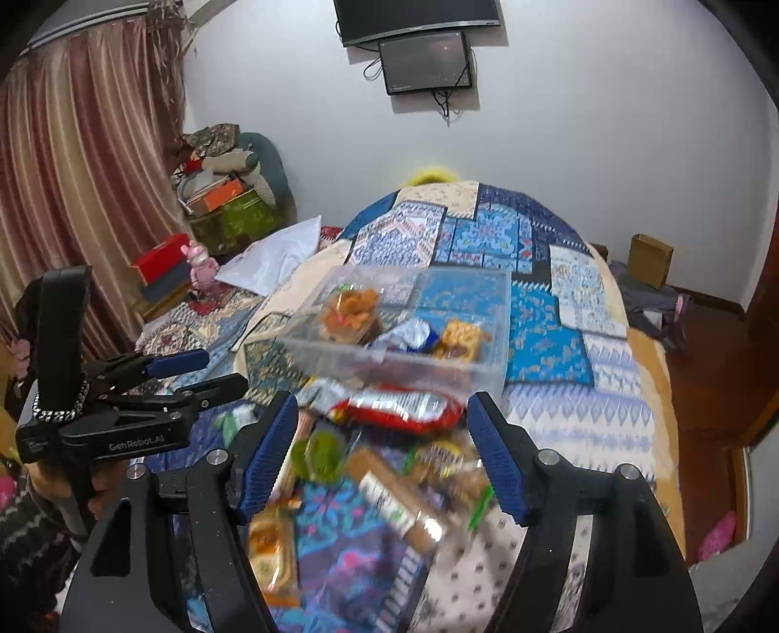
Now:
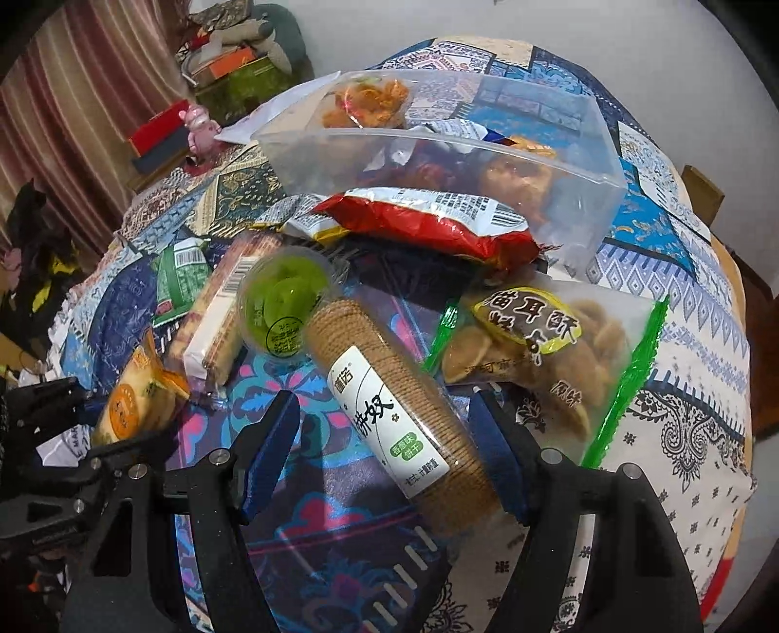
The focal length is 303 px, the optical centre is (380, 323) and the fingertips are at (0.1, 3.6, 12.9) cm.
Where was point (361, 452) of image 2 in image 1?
[374, 523]
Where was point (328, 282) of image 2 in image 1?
[345, 445]
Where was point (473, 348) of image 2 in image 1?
[420, 471]
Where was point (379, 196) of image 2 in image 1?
[367, 403]
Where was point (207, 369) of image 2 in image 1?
[281, 492]
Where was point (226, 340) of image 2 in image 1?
[289, 476]
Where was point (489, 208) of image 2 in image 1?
[423, 403]
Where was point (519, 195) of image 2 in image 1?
[450, 375]
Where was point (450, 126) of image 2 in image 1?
[406, 331]
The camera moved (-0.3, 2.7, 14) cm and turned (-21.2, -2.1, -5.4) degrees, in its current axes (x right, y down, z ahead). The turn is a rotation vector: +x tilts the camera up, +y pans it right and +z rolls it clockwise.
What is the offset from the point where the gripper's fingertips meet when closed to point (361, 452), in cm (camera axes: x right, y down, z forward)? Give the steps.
Match in image 1: (374, 523)
Lens distortion: too large to triangulate
Depth ≈ 12.3 cm
Right of the camera ≈ -0.8 cm
Down from the camera ≈ 5.6 cm
From the fingertips = (right, down, depth) − fingertips = (-0.8, 5.6, 12.3) − (0.1, 3.6, 12.9) = (-0.9, 2.0, -0.6) cm
Between the fingers? maybe
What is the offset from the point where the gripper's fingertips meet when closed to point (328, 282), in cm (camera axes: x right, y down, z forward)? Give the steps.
Match in image 1: (345, 445)
Lens distortion: too large to triangulate
Depth ≈ 14.7 cm
Right of the camera = (x − centre x) × depth ÷ focal length = (328 − 380) × 14.7 ÷ 303 = -2.5 cm
Down from the camera = (y − centre y) × depth ÷ focal length = (282 − 323) × 14.7 ÷ 303 = -2.0 cm
From the fingertips = (right, down, depth) − fingertips = (-2.5, -2.0, 14.7) − (0.1, 3.6, 12.9) = (-2.6, -5.6, 1.8) cm
Between the fingers? no
